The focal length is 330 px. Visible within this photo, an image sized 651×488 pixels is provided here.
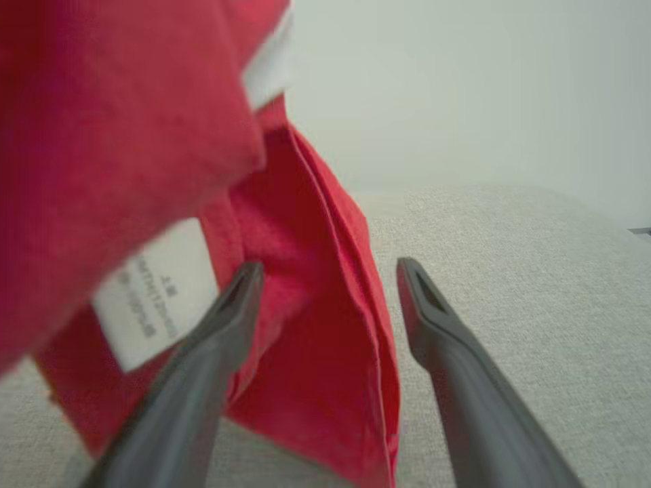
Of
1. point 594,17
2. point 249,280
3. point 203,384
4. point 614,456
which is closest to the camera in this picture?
point 203,384

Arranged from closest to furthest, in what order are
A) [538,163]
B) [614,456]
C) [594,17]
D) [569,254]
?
[614,456], [569,254], [594,17], [538,163]

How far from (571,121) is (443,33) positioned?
35.0cm

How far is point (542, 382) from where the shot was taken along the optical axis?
20.8 cm

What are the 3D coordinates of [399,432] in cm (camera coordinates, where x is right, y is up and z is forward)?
(4.1, -10.6, 18.6)

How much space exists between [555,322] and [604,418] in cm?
7.2

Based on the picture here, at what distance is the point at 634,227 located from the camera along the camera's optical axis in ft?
2.83

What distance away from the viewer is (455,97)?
0.69 meters

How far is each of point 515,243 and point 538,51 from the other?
0.55 metres

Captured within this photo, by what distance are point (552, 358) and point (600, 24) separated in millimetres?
746

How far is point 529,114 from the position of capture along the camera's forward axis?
713 millimetres

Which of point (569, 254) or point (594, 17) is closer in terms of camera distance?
point (569, 254)

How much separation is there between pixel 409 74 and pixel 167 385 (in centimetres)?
73.5

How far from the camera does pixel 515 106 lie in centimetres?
70.3

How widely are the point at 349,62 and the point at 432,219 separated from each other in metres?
0.44

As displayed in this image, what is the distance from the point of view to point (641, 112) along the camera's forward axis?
0.71m

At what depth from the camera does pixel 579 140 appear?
2.439ft

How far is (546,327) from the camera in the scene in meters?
0.24

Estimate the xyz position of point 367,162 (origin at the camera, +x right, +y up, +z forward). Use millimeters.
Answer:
(96, 187, 764)

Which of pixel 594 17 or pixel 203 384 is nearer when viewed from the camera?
pixel 203 384

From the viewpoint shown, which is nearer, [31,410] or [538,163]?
[31,410]

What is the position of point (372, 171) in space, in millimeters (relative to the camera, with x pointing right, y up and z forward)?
(109, 170, 777)

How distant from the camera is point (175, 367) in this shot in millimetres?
68
